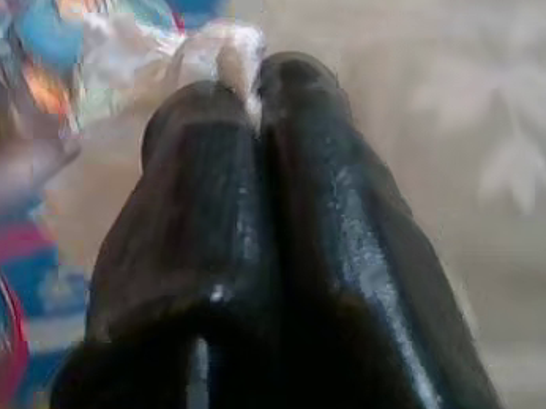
Q1. Find the depth of pixel x=349, y=32. No need to be exact. Spell it out.
A1. twenty-six centimetres

Q2. Farther one, pixel x=183, y=67 or pixel x=8, y=22?
A2. pixel x=8, y=22

Q3. Is pixel x=65, y=277 more remote from the camera than pixel x=270, y=10? Yes or no?
A3. no

Q4. I'd like to know the distance between pixel x=65, y=277 and pixel x=270, y=10. No need to be exact. Spell it out.
A4. fourteen centimetres

Q5. Determine whether pixel x=513, y=68 is positioned at a distance of less than 50 centimetres from the camera. Yes or no?
A5. yes

Q6. So how far is pixel x=183, y=67 from pixel x=8, y=22? No need to be exact. Spell it out.
A6. fifteen centimetres

Q7. How far is pixel x=493, y=127 to pixel x=349, y=32? No need to be exact. Spell it out.
A7. seven centimetres

